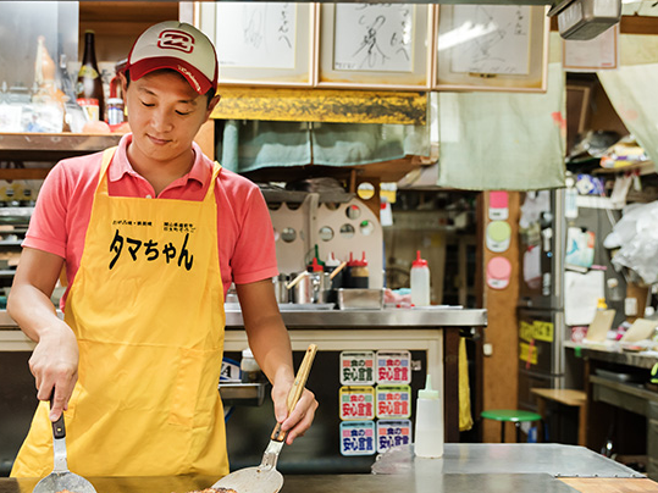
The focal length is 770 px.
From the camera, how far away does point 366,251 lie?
4272mm

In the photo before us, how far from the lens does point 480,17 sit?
3.93 m

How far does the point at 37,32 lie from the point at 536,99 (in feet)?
8.74

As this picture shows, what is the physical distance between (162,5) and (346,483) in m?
3.15

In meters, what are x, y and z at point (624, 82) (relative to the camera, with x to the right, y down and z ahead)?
(1.68, -0.93, 4.43)

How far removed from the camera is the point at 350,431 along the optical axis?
3.15 metres

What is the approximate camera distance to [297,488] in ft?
4.72

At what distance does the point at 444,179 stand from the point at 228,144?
4.06 ft

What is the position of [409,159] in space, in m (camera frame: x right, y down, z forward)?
(0.42, -0.45, 4.02)

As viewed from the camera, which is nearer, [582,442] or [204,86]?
[204,86]

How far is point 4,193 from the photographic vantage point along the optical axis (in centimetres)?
409

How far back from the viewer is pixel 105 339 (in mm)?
1738

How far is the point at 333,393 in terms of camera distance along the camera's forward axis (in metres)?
3.15

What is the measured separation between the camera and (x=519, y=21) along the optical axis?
12.8 feet

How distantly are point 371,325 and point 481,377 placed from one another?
12.9 feet

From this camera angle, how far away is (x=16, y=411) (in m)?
3.06

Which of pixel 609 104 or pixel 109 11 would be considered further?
pixel 609 104

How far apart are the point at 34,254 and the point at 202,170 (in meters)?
0.43

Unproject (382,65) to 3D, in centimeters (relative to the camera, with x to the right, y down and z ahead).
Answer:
(26, -87, 376)

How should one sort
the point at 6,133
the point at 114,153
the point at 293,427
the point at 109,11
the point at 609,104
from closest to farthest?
1. the point at 293,427
2. the point at 114,153
3. the point at 6,133
4. the point at 109,11
5. the point at 609,104

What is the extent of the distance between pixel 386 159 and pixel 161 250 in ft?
7.48

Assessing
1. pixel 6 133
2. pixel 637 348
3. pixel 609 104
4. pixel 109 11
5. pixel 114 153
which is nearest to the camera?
pixel 114 153
